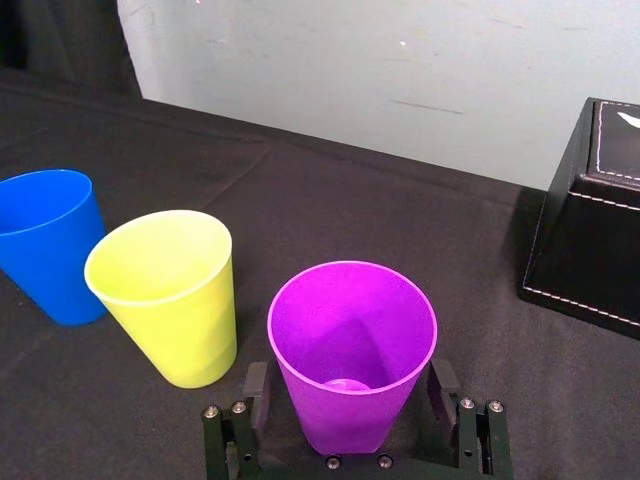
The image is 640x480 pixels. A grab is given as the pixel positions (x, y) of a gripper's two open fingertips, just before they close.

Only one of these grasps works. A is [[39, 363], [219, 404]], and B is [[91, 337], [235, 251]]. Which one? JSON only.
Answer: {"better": "B", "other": "slips"}

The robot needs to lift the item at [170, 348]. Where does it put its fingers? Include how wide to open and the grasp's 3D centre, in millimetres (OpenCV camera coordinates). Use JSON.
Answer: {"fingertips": [[84, 329], [256, 267]], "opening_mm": 85, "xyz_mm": [-73, 25, 196]}

